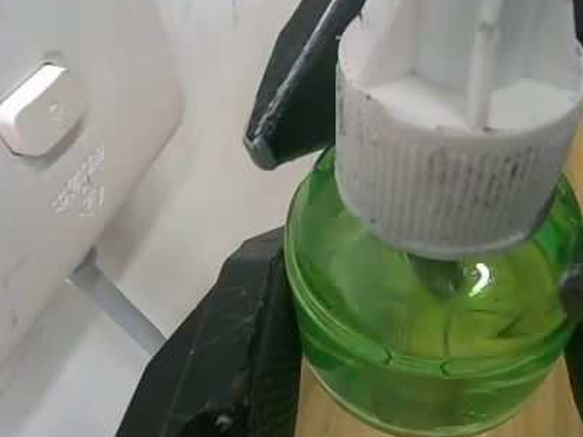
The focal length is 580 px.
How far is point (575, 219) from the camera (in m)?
0.073
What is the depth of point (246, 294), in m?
0.069
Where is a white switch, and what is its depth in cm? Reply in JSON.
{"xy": [42, 110], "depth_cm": 10.6}
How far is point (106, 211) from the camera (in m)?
0.133
